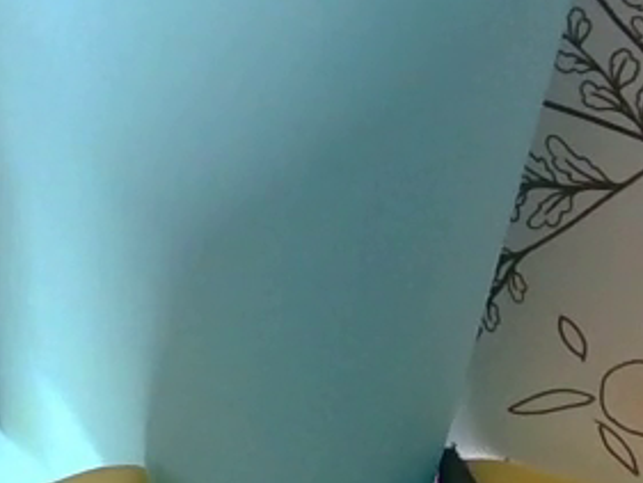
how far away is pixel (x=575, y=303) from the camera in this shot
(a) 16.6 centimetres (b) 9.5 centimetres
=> b
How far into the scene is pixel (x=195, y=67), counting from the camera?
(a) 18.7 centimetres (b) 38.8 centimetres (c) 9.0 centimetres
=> c
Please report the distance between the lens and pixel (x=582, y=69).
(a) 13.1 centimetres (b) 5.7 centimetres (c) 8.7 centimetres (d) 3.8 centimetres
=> c
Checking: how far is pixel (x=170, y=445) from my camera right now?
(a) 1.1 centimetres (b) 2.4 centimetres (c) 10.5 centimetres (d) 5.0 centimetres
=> c
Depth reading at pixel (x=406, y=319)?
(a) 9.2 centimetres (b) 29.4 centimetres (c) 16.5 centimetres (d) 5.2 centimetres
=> a
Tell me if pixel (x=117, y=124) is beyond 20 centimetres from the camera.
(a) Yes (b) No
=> b
